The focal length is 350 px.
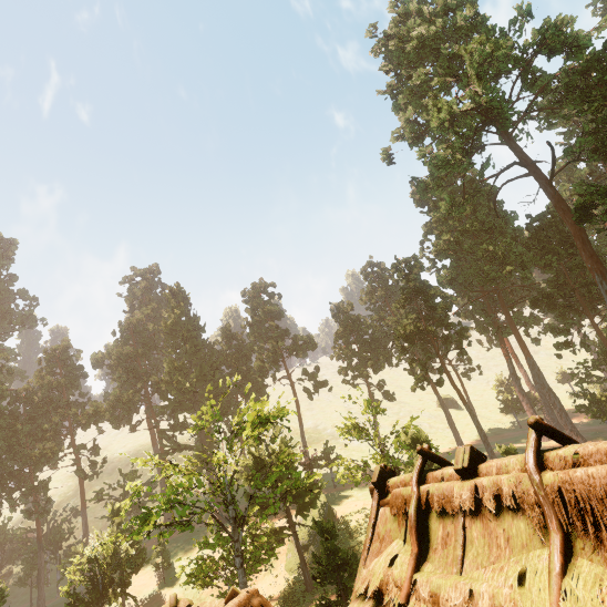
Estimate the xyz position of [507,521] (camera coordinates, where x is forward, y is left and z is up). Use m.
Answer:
(4.38, -2.36, -2.52)

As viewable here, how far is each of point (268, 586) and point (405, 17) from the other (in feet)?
202

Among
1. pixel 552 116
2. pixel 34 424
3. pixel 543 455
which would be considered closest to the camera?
pixel 543 455

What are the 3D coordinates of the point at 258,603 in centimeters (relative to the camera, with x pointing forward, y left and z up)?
(835, 105, -679)

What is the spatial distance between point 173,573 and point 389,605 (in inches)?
1576

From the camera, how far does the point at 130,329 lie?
55554 millimetres

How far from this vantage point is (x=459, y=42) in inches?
1526

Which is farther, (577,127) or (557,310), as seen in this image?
(577,127)

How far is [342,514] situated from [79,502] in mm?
56180

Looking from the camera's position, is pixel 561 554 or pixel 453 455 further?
pixel 453 455

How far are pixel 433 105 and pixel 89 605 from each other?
47183mm

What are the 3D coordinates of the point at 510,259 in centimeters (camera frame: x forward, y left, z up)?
(4151, -2348, 510)

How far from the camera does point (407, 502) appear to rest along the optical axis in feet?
19.2

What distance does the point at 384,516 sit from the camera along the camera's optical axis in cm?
635

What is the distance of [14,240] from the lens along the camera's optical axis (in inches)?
2674

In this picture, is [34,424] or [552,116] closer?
[552,116]

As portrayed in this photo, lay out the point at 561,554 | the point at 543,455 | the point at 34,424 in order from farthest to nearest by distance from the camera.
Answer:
the point at 34,424, the point at 543,455, the point at 561,554

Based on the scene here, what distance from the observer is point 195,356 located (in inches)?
2016

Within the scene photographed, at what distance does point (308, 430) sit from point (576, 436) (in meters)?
46.0

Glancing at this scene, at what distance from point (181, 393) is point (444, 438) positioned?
138ft

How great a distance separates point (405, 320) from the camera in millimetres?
40752

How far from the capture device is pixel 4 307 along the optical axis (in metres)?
64.9

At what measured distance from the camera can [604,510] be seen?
3.52 m
